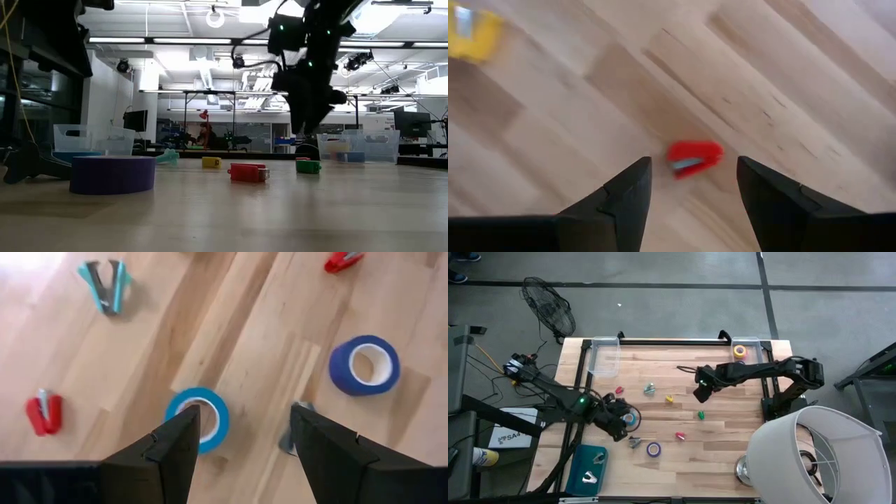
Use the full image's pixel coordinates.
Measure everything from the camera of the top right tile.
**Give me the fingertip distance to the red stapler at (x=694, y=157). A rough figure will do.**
5 cm

